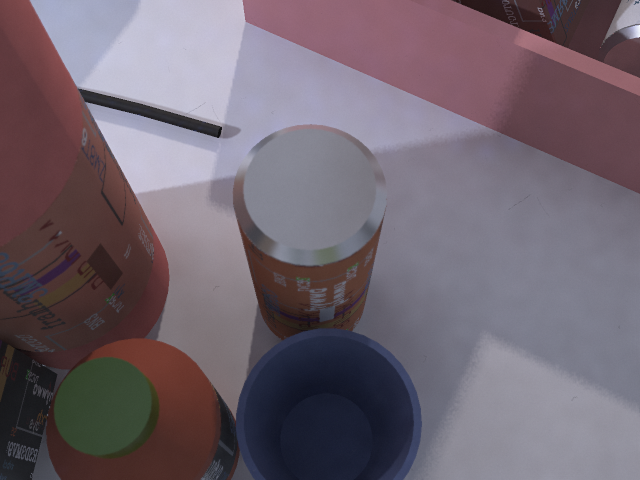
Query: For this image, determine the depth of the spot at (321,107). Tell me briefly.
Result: Its depth is about 425 mm.
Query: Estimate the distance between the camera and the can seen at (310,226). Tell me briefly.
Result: 256 mm.
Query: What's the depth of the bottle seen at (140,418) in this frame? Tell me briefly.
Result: 237 mm or so.
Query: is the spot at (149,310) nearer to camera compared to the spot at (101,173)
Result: No
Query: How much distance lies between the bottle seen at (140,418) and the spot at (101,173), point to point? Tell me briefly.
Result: Straight line: 86 mm.
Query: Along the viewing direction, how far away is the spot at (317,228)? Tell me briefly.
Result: Looks like 256 mm.
